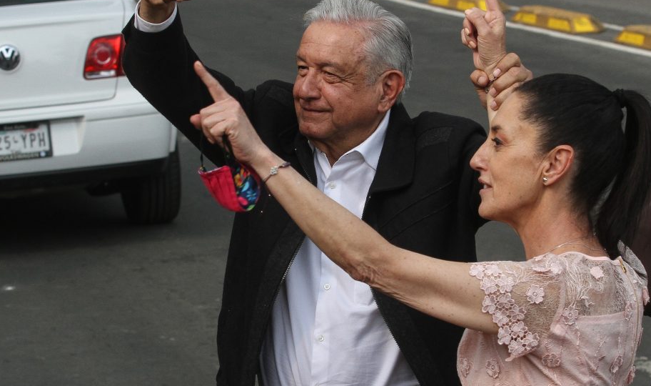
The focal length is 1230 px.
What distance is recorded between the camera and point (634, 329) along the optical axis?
2478 millimetres

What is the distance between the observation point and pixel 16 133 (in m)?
6.09

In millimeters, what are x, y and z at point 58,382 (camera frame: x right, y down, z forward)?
(-1086, 770, 4993)

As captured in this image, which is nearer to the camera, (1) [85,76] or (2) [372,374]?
(2) [372,374]

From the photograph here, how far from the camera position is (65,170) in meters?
6.23

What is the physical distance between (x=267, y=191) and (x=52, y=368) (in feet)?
8.05

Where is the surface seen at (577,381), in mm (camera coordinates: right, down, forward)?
(491, 366, 2387)

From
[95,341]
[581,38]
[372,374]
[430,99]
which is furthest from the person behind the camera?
[581,38]

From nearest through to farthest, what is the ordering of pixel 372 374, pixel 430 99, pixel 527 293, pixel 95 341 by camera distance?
pixel 527 293 → pixel 372 374 → pixel 95 341 → pixel 430 99

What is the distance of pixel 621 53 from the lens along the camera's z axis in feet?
39.4

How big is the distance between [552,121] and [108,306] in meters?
3.67

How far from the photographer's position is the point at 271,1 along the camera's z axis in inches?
585

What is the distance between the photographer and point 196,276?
6150 mm

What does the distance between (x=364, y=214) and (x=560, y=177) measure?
59 centimetres

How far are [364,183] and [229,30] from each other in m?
10.1

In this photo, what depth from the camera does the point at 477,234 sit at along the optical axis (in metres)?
6.88

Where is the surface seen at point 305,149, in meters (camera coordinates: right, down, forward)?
(-0.05, -0.11, 3.07)

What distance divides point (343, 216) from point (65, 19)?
411 cm

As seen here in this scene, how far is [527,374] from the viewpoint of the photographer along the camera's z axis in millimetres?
2401

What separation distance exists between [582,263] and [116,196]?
17.9 ft

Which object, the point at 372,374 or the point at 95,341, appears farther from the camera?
the point at 95,341

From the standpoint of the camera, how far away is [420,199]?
9.61 ft

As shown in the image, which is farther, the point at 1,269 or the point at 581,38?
the point at 581,38
